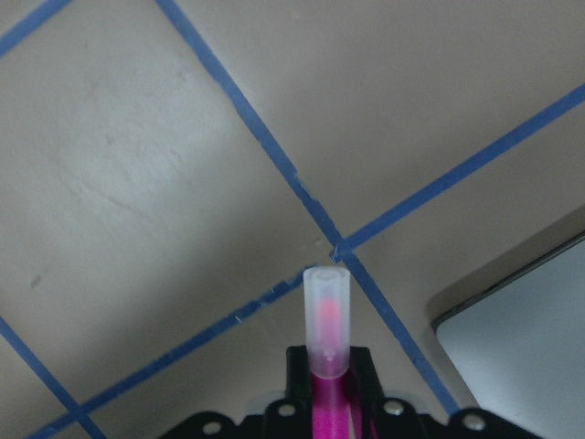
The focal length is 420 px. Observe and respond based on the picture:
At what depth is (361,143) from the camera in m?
0.28

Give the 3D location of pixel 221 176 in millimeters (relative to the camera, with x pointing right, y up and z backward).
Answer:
(-49, 30, -284)

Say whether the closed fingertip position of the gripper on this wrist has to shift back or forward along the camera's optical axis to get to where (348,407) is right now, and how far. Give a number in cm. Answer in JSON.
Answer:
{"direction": "back", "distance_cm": 4.6}

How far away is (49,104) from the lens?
0.28 m

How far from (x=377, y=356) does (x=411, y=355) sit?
25 mm

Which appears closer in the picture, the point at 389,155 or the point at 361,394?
the point at 361,394

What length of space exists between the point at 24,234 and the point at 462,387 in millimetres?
333

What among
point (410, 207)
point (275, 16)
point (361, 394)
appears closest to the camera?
point (361, 394)

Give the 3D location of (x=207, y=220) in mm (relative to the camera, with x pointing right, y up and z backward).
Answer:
(-60, 0, -291)

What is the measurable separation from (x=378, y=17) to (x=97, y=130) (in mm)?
194

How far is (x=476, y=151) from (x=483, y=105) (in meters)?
0.03

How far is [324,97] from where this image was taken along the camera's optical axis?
0.27 meters

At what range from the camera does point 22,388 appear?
12.57 inches

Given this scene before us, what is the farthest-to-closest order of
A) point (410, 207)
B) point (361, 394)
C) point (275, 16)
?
point (410, 207), point (275, 16), point (361, 394)

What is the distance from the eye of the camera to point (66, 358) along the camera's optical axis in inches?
12.36

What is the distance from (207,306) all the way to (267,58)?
175mm

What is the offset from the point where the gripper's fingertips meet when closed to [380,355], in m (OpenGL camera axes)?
(0.050, -0.041, -0.150)

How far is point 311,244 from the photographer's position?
0.29 meters

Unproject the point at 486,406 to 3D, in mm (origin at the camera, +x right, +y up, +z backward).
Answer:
(139, -134, -307)

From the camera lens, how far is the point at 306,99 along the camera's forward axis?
0.27 meters

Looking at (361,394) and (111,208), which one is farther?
(111,208)

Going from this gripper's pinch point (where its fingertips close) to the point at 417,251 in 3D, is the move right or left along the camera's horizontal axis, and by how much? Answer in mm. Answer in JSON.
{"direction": "right", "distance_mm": 72}

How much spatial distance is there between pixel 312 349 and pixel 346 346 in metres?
0.01

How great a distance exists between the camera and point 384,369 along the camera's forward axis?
31.2 centimetres

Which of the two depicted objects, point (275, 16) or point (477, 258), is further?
point (477, 258)

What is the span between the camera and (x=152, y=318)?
30.7cm

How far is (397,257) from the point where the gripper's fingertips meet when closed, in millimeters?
150
